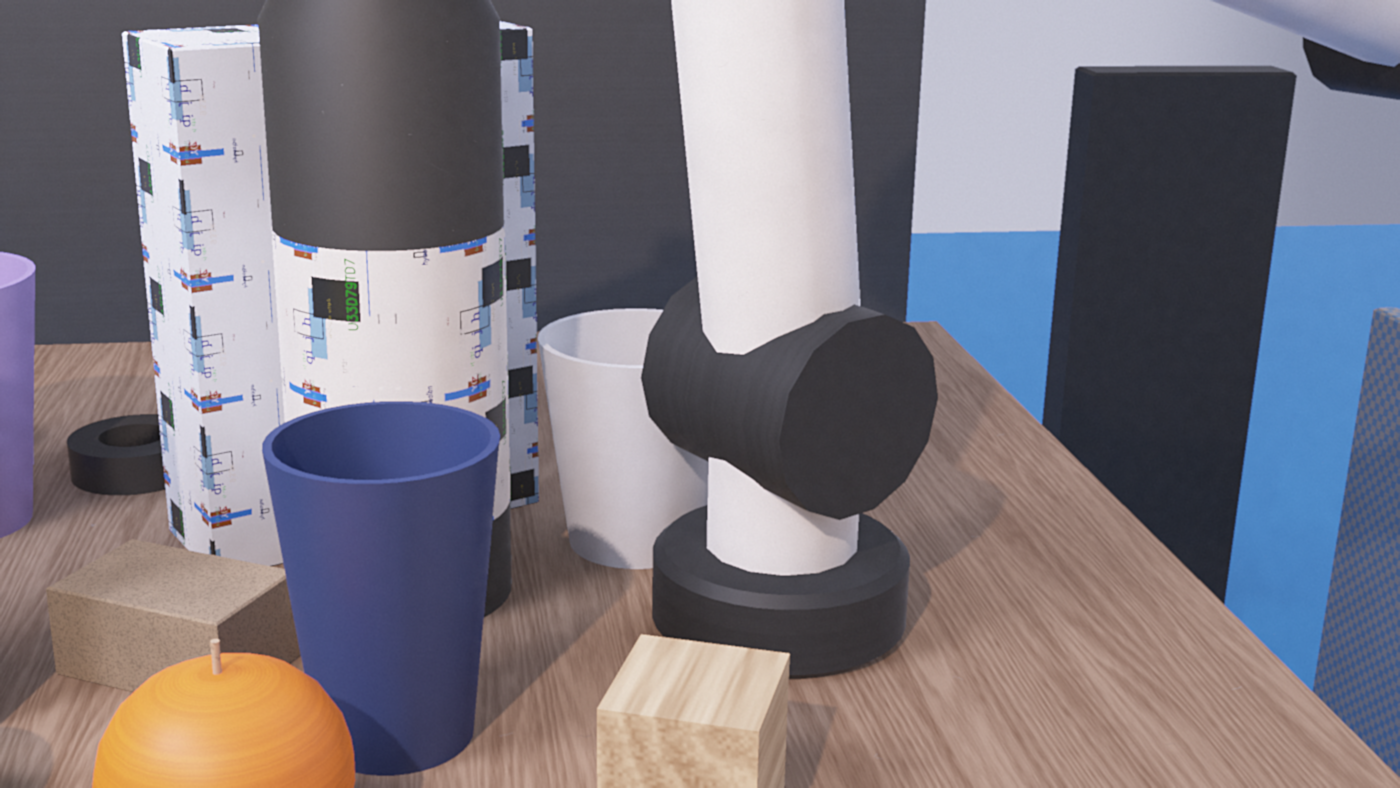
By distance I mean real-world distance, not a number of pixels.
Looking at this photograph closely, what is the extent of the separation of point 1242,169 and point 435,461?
168.4cm

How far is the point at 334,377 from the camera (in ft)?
1.99

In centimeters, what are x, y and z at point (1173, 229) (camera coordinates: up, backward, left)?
(20.6, -205.1, -59.4)

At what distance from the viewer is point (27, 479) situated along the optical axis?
0.73 m

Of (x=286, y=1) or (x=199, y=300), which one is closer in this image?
(x=286, y=1)

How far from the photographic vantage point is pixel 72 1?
3.361ft

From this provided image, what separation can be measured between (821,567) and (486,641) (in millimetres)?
134

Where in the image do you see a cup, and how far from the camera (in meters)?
(389, 568), 0.513 meters

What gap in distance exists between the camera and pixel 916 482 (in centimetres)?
80.2

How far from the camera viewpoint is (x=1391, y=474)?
2024 mm

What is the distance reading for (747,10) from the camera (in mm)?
538

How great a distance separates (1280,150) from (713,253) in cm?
164.2

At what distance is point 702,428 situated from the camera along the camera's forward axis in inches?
24.06

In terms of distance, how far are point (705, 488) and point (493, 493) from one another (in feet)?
0.59

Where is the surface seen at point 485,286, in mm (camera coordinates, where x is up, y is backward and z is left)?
(41, -616, 81)

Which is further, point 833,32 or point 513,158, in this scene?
point 513,158

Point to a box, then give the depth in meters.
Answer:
(165,613), 0.577 meters

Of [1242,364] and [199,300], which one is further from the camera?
[1242,364]

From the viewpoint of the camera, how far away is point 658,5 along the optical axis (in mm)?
1081
